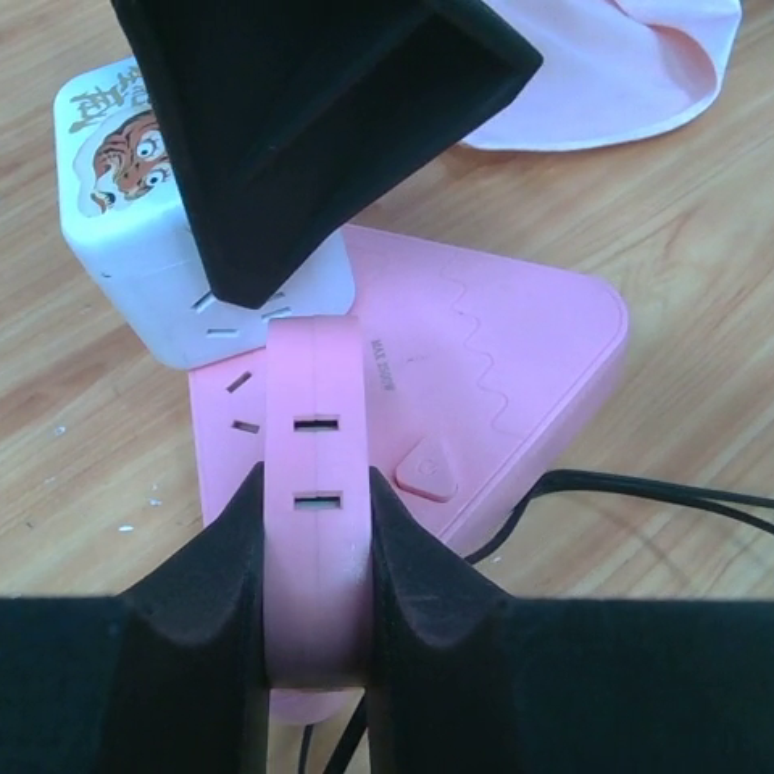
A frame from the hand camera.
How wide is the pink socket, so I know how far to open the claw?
1.6 centimetres wide.
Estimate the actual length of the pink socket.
About 5.9 centimetres.
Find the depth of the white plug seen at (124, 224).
Close to 13.7 centimetres.
